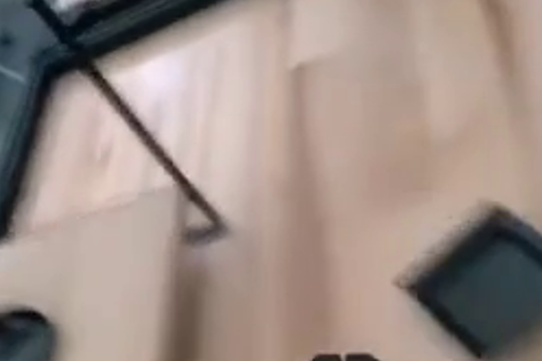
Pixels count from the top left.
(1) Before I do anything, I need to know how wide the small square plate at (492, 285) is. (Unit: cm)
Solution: approx. 6.1 cm
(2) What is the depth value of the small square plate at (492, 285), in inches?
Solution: approx. 13.0 in
